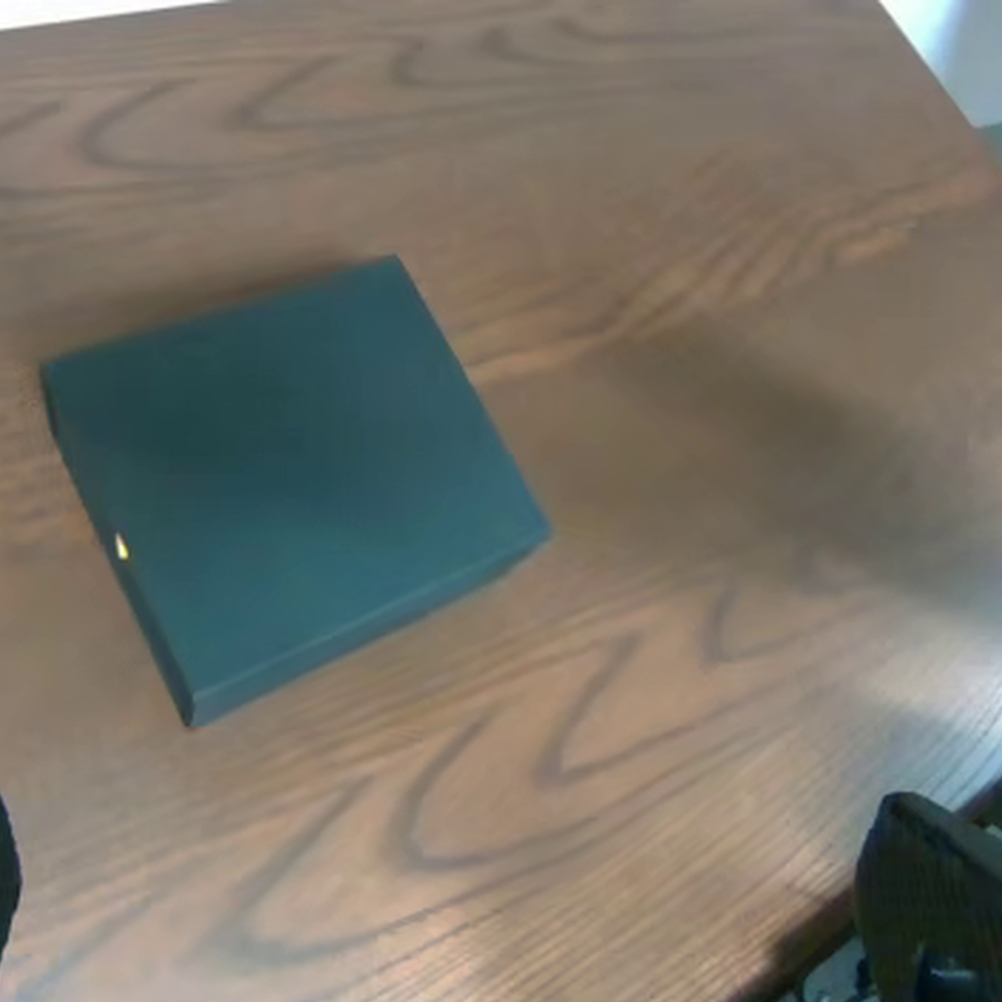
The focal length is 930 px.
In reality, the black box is 8.0 in wide.
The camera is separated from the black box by 17.7 in.
